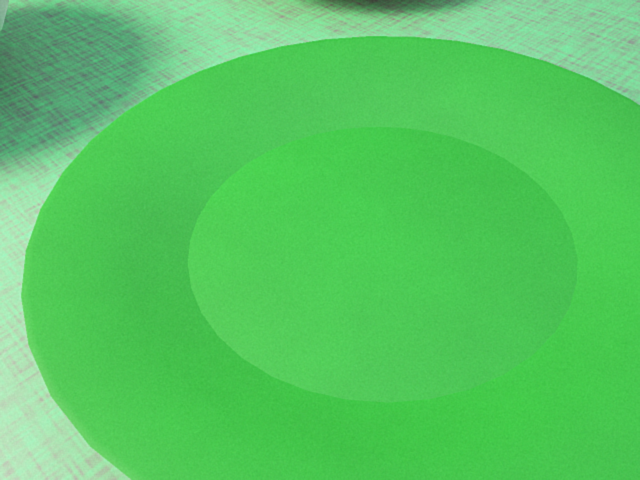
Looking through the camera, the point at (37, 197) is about 302 millimeters away.
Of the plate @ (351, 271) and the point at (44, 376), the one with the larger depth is the plate @ (351, 271).
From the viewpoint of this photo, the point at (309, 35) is 401 millimeters away.
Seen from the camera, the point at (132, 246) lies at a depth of 261 millimeters.
